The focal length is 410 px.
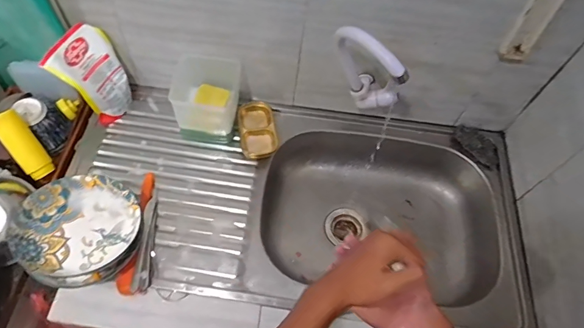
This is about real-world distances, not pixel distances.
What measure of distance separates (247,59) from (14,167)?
1.847 ft

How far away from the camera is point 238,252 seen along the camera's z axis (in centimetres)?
83.2

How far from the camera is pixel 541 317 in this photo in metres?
0.79

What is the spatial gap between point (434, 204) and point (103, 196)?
2.567ft

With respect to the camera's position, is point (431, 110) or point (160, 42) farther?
point (431, 110)

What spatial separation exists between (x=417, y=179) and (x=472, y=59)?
1.059 feet

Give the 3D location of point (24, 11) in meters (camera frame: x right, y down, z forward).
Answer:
(-0.549, -0.312, 0.810)

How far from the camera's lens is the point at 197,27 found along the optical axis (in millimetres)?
857

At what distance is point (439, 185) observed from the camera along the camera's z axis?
1065 millimetres

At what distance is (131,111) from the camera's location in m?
0.97

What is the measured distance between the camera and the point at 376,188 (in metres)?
1.08

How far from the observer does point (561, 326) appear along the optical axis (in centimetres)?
73.2

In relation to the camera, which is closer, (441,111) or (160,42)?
(160,42)

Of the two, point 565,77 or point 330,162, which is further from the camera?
point 330,162

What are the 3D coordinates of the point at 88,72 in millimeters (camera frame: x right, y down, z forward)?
(-451, -203, 885)

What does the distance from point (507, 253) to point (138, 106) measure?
899 millimetres

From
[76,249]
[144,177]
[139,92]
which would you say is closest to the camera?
[76,249]

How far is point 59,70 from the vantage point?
826 mm

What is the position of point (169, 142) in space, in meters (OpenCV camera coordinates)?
(-0.290, -0.052, 0.954)

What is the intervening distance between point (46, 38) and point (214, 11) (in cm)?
38.9

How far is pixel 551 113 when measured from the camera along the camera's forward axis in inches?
34.13

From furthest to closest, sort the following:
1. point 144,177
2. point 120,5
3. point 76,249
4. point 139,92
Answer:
point 139,92
point 144,177
point 120,5
point 76,249

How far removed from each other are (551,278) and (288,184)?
0.56m
